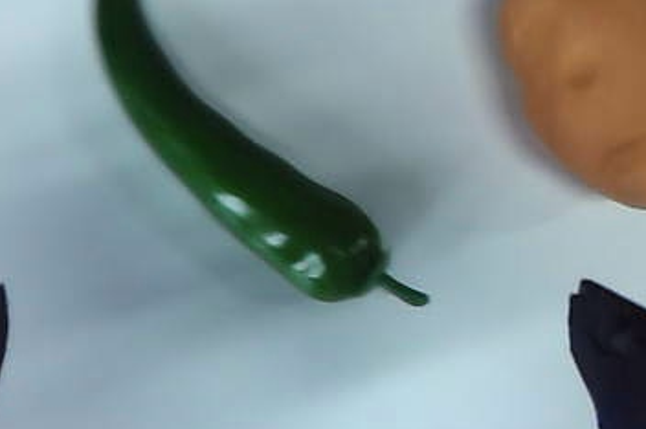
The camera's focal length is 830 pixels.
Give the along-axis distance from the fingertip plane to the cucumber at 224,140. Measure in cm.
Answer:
12.1 centimeters.
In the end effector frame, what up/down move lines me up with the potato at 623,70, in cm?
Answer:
0.8 centimeters up.
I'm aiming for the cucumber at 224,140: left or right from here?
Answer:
Left.
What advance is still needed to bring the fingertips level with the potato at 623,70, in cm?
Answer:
11.7 centimeters.
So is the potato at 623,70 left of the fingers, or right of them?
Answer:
Right.
